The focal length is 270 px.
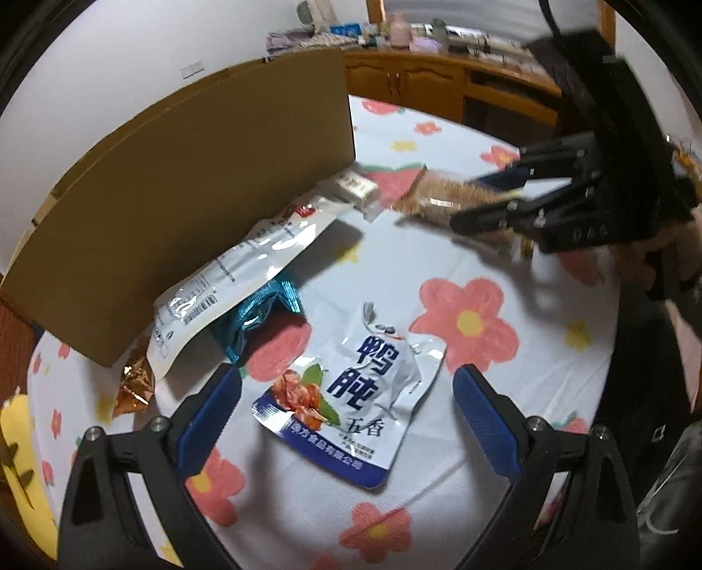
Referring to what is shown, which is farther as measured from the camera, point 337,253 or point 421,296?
point 337,253

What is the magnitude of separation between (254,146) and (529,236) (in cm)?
18.5

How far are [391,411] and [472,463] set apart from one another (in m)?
0.05

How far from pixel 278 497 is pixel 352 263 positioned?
15.1 centimetres

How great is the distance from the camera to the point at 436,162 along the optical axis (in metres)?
0.24

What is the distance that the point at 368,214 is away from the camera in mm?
205

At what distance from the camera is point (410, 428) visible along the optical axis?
0.12 meters

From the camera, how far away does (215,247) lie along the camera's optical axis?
190mm

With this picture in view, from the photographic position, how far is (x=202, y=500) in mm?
101

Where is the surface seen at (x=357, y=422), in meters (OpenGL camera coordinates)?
(0.005, -0.061, -0.114)

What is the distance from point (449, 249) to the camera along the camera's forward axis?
0.18m

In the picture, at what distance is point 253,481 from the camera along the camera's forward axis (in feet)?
0.36

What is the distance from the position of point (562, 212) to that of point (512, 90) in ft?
4.06

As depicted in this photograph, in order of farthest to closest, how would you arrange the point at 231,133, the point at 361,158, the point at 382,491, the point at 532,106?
1. the point at 532,106
2. the point at 361,158
3. the point at 231,133
4. the point at 382,491

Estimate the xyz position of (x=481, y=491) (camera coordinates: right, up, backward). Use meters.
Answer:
(0.066, -0.098, -0.092)

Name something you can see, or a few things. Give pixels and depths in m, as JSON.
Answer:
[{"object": "cardboard box", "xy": [175, 210], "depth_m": 0.146}]

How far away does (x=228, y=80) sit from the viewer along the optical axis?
0.12m

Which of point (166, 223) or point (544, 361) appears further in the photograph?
point (166, 223)
